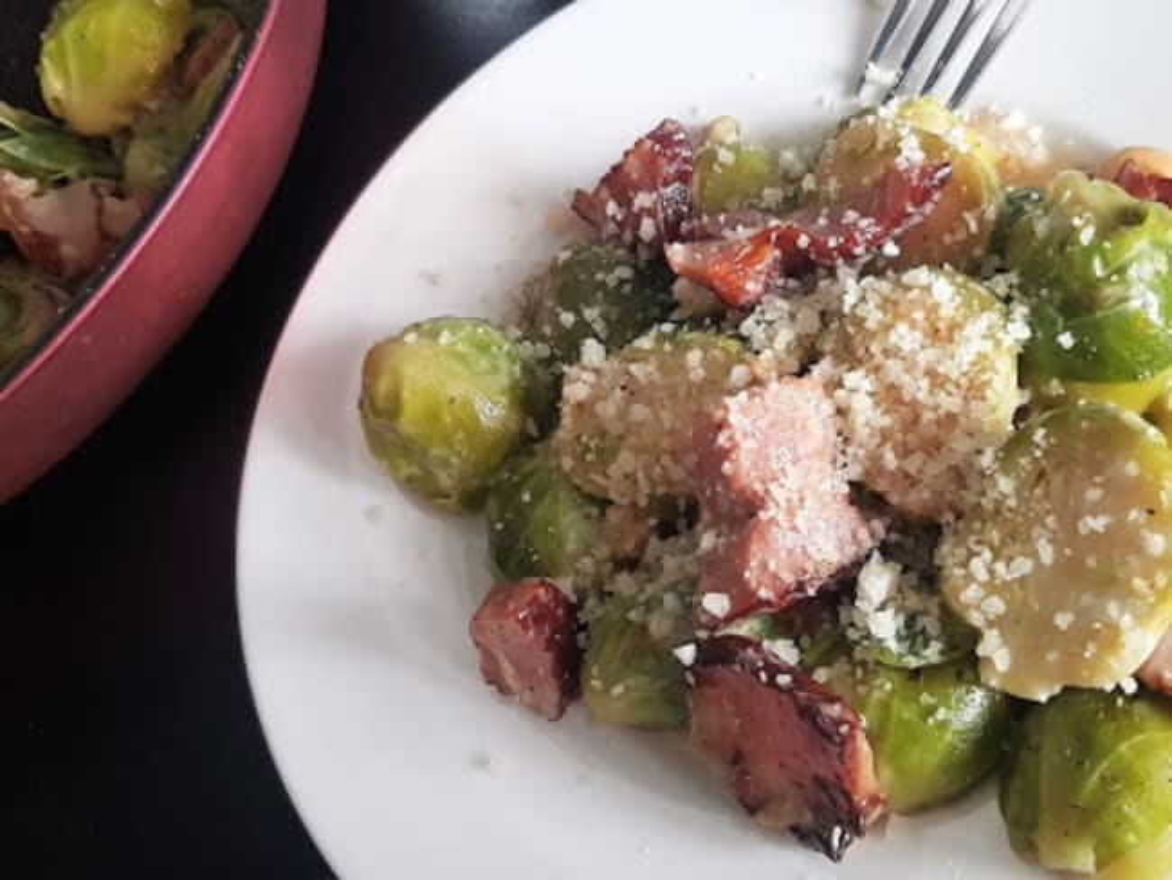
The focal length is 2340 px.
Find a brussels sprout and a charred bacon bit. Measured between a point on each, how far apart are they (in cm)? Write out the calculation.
Brussels sprout: at (924, 385), depth ≈ 39.9 cm
Charred bacon bit: at (814, 235), depth ≈ 41.8 cm
Offset in the image plane ≈ 3.2 cm
Depth offset = 41.8 - 39.9 = 1.9 cm
Straight-line distance = sqrt(offset in the image plane^2 + depth offset^2) = sqrt(3.2^2 + 1.9^2) = 3.7 cm
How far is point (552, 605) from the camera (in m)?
0.411
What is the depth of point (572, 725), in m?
0.421
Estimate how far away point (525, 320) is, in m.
0.451
